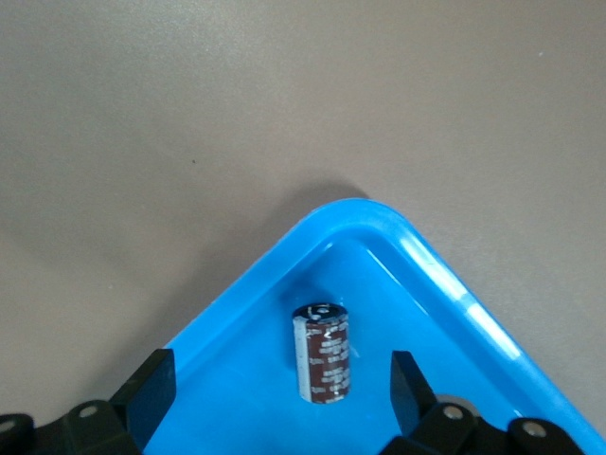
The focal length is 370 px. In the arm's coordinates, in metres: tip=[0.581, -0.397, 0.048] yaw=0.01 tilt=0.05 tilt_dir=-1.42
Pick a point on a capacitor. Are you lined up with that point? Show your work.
Capacitor: pixel (325, 353)
Going straight down, the gripper lands at: (287, 325)
Gap right in the image ≈ 0.020 m
Gap up in the image ≈ -0.003 m
Image right, in the arm's axes = (cos(yaw), sin(yaw)) = (cos(0.01), sin(0.01)) = (1.000, 0.010)
Image up, in the arm's axes = (-sin(yaw), cos(yaw)) = (-0.010, 1.000)
Move = gap right * image right + gap up * image up = 0.020 * (1.000, 0.010) + (-0.003) * (-0.010, 1.000) = (0.020, -0.003) m
New position = tip + move = (0.581, -0.397) + (0.020, -0.003) = (0.601, -0.400) m
Length of the move = sqrt(0.020^2 + (-0.003)^2) = 0.02022 m
Lined up (within 0.02 m)? 0.02022 >= 0.02, so no
